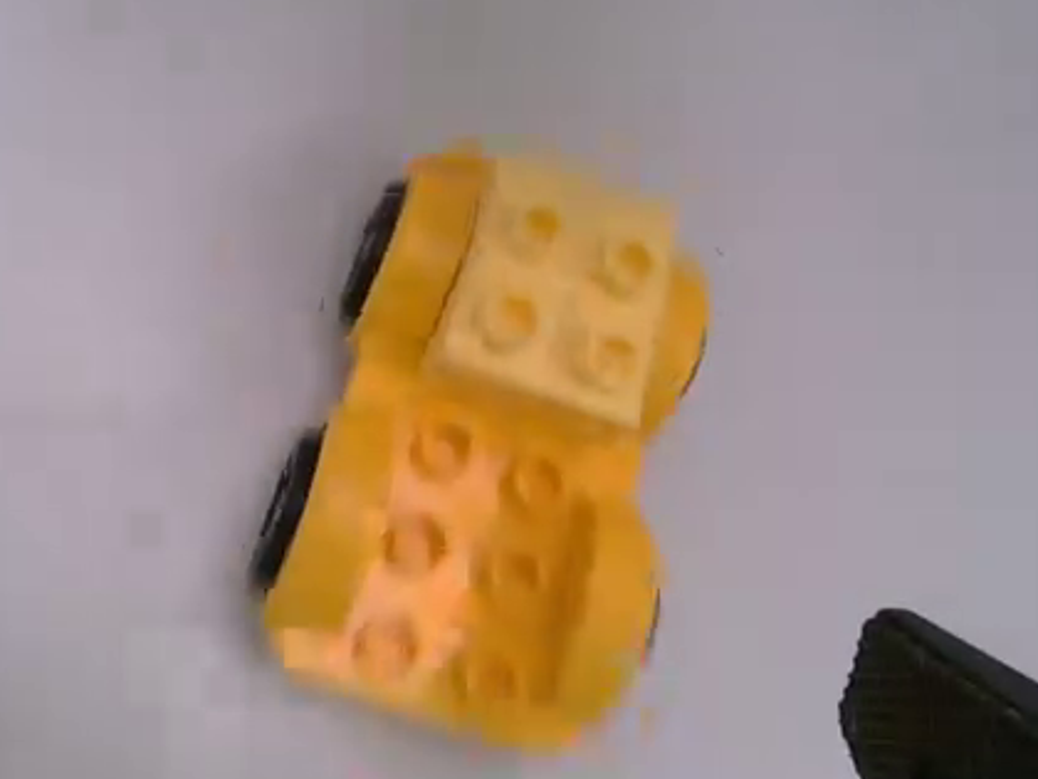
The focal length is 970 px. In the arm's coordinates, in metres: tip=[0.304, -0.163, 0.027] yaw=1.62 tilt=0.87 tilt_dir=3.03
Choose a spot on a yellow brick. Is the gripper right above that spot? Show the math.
Yellow brick: at (552, 312)
Where the gripper would land: (328, 689)
Gap right in the image ~ 0.031 m
Gap up in the image ~ 0.053 m
Image right, in the arm's axes = (cos(yaw), sin(yaw)) = (cos(1.62), sin(1.62)) = (-0.049, 0.999)
Image up, in the arm's axes = (-sin(yaw), cos(yaw)) = (-0.999, -0.049)
Move = gap right * image right + gap up * image up = 0.031 * (-0.049, 0.999) + 0.053 * (-0.999, -0.049) = (-0.054, 0.028) m
Target = tip + move = (0.304, -0.163) + (-0.054, 0.028) = (0.250, -0.135) m
Length of the move = sqrt((-0.054)**2 + 0.028**2) = 0.061 m
Lined up (within 0.02 m)? 0.061 >= 0.02, so no
